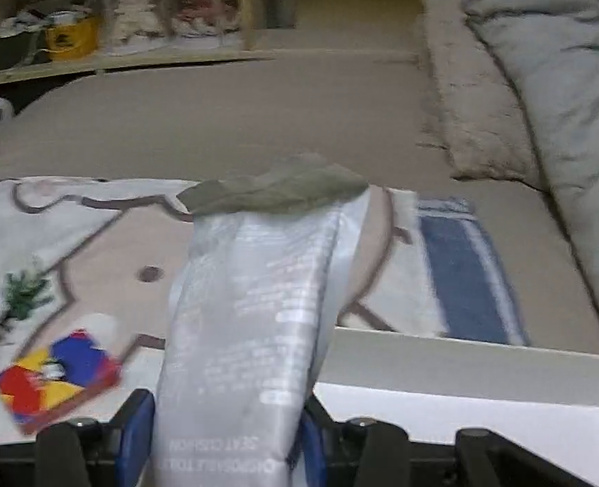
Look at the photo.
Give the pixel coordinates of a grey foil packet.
(250,346)
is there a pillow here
Yes.
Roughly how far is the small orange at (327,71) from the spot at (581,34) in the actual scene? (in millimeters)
I don't see any small orange in this image.
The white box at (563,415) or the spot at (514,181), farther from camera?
The spot at (514,181), I'd say.
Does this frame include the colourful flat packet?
Yes.
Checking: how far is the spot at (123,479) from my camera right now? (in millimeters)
Maybe 89 millimetres.
